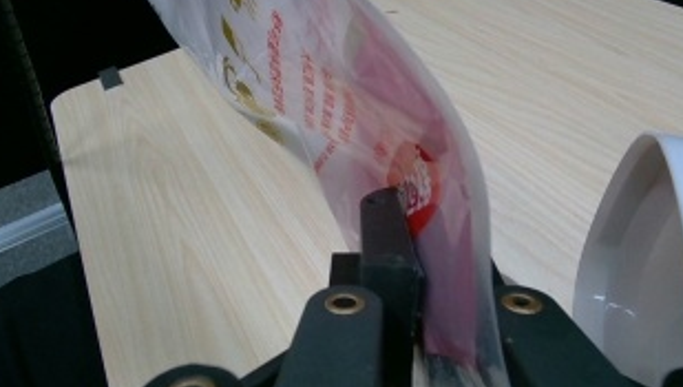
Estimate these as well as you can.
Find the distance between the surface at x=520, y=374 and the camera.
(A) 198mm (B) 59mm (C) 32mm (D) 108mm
B
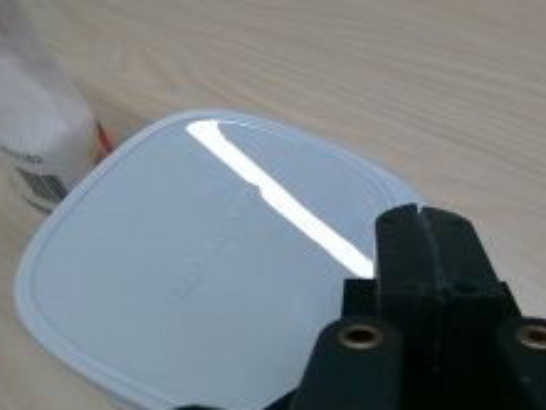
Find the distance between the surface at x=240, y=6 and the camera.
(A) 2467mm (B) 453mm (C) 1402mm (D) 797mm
B
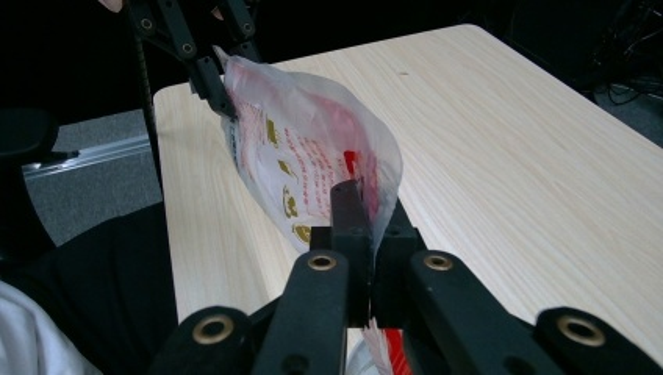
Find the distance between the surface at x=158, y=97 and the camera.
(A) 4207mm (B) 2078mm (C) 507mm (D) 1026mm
C
